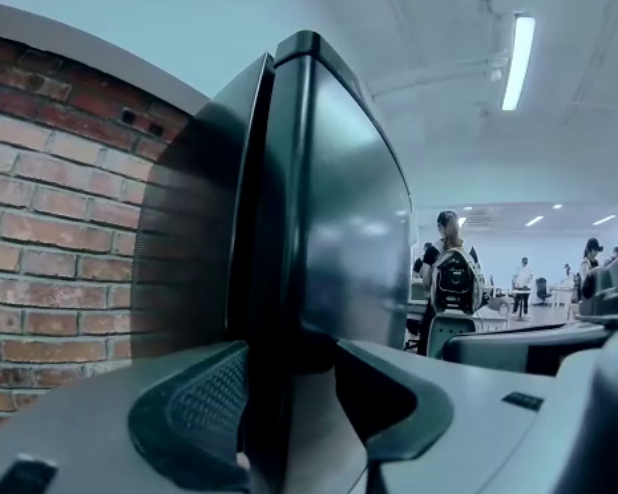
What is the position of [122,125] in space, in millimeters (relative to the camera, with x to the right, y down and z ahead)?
(-421, -281, 304)

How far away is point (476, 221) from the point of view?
3.950 m

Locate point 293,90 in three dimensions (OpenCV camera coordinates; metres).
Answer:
(-0.008, -0.091, 0.099)

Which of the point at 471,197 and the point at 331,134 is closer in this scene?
the point at 331,134

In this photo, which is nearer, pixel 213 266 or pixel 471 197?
pixel 213 266

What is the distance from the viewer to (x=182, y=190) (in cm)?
13.8

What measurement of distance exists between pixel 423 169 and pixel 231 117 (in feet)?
11.576

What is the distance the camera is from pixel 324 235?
4.08 inches

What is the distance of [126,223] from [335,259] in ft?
1.570

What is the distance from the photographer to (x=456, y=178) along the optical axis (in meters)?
2.604

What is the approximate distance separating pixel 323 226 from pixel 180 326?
0.120 m

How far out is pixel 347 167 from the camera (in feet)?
0.388

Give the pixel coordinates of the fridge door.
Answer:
(342, 231)

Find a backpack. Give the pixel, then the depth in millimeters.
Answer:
[455, 278], 1212 millimeters

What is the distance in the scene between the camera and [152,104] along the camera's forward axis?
1.153 ft

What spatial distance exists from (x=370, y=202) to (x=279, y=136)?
0.249 feet

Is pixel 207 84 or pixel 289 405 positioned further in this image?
pixel 207 84

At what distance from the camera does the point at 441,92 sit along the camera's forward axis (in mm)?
1733

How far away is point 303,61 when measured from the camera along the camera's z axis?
98 mm
